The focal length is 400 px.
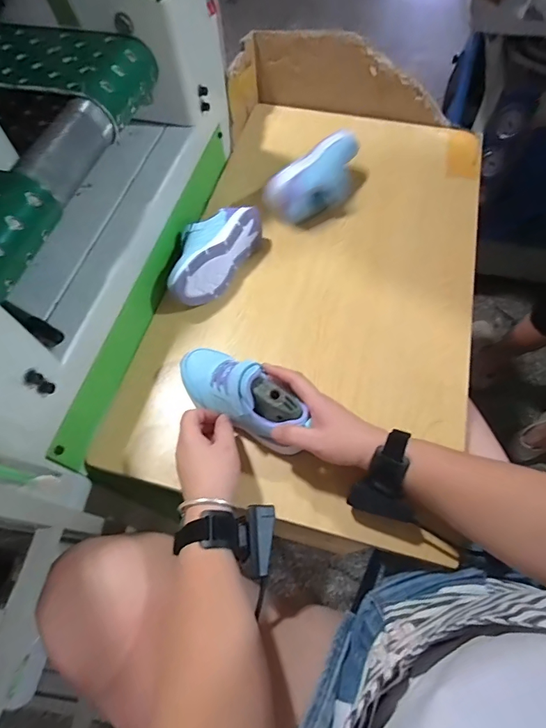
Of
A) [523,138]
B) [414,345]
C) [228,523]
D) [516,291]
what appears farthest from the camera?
[516,291]

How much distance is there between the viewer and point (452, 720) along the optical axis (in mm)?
215

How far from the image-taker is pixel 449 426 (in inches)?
20.67

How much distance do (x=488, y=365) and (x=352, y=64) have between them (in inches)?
39.26

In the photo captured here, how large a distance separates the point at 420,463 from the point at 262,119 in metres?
0.767

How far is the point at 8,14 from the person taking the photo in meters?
0.547

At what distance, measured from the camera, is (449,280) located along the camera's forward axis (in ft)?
2.096

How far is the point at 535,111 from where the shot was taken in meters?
1.056

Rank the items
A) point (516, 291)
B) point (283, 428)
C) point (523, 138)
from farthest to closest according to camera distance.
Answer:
1. point (516, 291)
2. point (523, 138)
3. point (283, 428)

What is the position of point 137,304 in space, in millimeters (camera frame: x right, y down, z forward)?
(-198, -87, 587)

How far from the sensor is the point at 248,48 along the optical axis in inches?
30.34

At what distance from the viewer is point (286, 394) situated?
46.7cm

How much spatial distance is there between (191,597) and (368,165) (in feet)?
2.485

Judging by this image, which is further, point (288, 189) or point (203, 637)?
point (288, 189)

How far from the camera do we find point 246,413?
0.473 m

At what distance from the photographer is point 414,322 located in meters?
0.618

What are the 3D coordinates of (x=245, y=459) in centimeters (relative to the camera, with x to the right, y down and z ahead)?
(-3.5, 12.3, 51.4)

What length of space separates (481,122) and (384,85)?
54.9cm

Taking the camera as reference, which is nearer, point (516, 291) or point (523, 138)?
point (523, 138)

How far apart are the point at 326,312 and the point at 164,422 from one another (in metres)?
0.297

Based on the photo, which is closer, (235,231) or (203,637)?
(203,637)

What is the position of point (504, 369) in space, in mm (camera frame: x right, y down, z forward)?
(768, 17, 1331)

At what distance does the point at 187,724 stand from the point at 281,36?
101.3 centimetres
